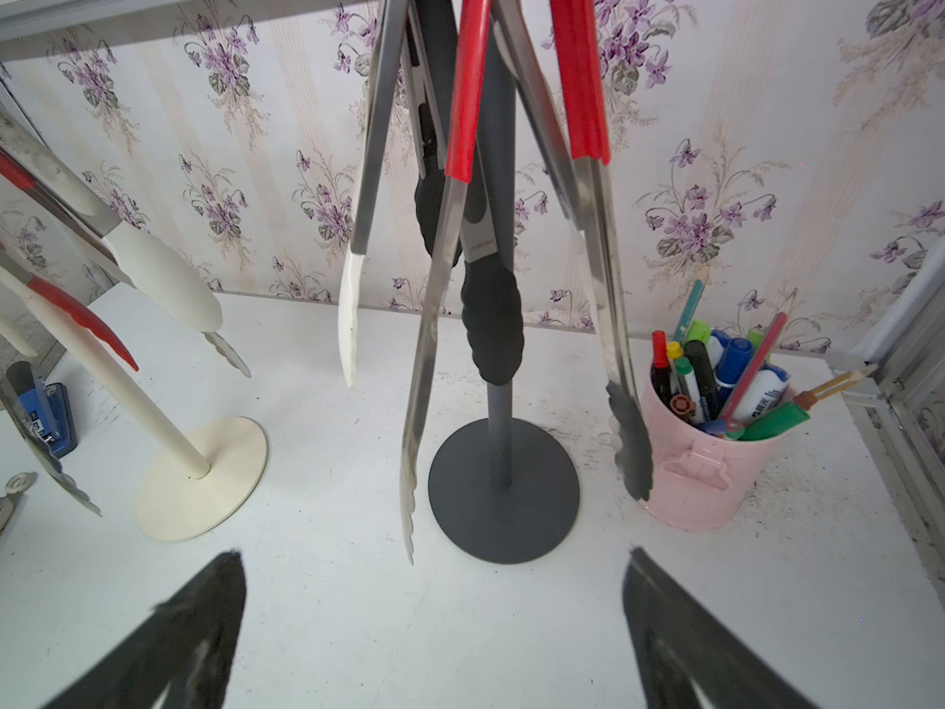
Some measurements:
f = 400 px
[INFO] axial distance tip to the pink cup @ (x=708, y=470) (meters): 0.16
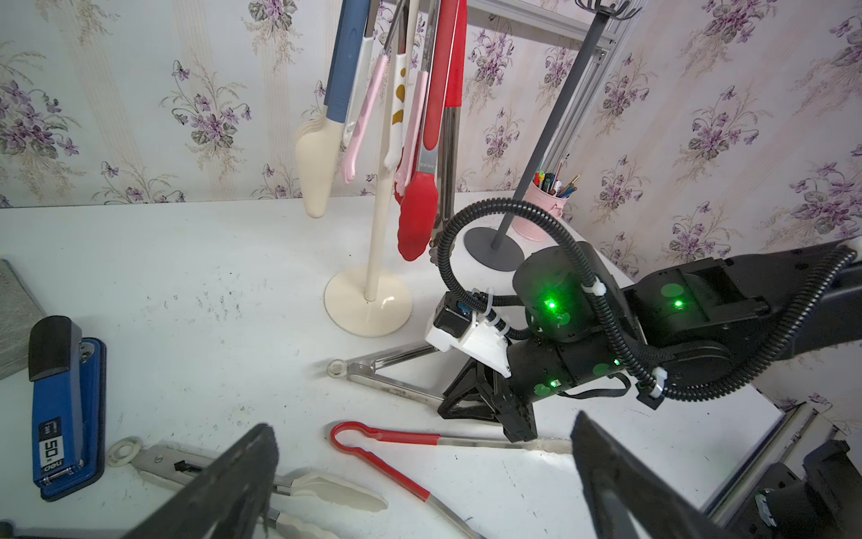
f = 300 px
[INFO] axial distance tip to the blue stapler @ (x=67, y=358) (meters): 0.16
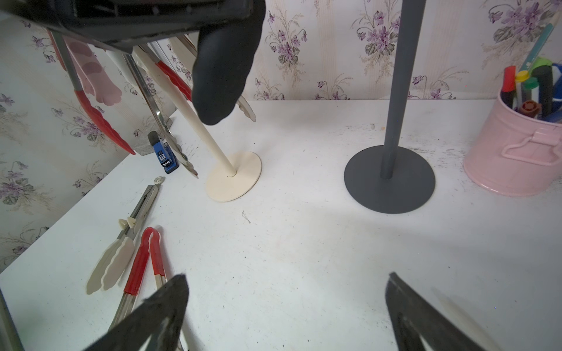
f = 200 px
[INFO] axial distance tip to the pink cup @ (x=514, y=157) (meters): 0.16
